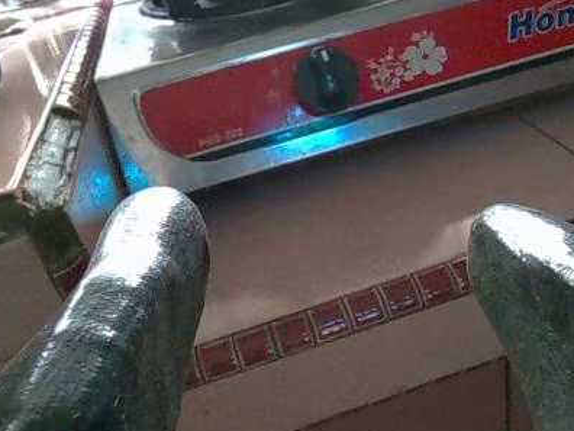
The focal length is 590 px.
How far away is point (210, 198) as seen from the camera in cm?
40.0

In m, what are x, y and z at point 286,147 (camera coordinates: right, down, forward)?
(0.000, -0.042, 0.363)

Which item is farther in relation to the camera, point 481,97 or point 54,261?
point 481,97

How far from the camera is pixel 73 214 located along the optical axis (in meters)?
0.249

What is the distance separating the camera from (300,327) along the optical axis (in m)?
0.293

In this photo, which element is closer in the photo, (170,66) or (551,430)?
(551,430)

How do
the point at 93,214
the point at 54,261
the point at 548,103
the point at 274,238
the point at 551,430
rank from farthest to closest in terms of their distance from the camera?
the point at 548,103, the point at 274,238, the point at 93,214, the point at 54,261, the point at 551,430

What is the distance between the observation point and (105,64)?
38.1 centimetres

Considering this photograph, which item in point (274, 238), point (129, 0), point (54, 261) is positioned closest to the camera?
point (54, 261)

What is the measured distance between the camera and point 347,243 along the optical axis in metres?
0.330

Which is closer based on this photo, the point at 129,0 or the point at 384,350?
the point at 384,350

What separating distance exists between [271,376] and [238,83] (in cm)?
17.4

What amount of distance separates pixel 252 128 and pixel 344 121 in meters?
0.057

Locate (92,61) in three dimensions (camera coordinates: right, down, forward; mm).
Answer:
(-131, -104, 399)

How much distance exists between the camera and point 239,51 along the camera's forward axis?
358 mm

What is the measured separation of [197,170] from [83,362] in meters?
0.308

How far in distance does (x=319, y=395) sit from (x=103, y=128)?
0.664 ft

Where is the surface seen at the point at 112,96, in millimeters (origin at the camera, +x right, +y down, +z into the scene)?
(-106, -73, 361)

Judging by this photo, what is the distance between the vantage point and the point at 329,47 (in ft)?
1.168

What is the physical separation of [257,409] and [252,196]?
0.463 feet

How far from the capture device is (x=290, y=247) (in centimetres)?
33.9

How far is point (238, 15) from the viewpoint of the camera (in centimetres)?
41.1
